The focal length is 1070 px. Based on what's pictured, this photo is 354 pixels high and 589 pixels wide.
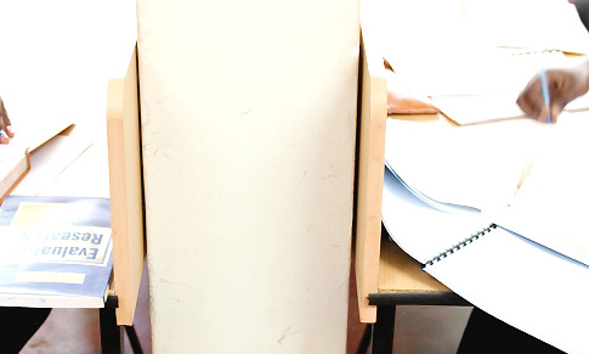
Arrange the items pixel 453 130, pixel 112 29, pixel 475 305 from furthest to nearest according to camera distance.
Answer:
pixel 112 29, pixel 453 130, pixel 475 305

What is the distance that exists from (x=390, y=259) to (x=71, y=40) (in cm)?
99

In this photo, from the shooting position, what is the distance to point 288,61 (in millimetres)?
1387

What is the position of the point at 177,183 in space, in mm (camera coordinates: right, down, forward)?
(-159, 8, 1465)

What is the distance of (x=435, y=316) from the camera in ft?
8.83

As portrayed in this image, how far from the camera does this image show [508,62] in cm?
203

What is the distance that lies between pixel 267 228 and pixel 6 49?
0.88m

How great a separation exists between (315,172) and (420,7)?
3.38ft

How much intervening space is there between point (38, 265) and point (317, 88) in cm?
43

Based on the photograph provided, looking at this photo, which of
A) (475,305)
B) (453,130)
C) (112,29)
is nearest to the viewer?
(475,305)

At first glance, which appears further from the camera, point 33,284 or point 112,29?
point 112,29

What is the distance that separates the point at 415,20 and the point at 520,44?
10.9 inches

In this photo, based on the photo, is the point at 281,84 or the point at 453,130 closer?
the point at 281,84

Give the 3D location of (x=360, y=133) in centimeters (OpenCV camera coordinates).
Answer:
(9, -6, 144)

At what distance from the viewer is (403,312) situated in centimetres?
268

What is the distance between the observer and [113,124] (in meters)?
1.28

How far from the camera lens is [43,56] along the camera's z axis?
2.09 meters

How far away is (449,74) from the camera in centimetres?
198

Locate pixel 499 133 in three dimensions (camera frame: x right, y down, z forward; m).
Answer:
(0.35, -0.07, 1.80)

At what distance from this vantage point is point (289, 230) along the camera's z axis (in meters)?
1.51

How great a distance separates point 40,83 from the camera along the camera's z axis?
1976 mm

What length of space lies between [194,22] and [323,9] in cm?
17
